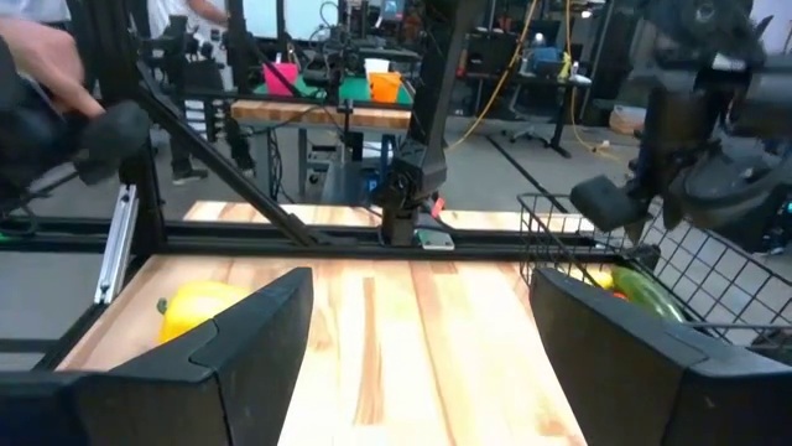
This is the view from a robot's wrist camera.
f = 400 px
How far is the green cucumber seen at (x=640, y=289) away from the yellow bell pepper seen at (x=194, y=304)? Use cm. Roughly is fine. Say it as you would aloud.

fifty-four centimetres

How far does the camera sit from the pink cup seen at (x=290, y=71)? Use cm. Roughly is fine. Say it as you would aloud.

one hundred seventy centimetres

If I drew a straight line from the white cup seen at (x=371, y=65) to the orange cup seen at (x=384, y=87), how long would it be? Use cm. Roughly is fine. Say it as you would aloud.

twenty-one centimetres

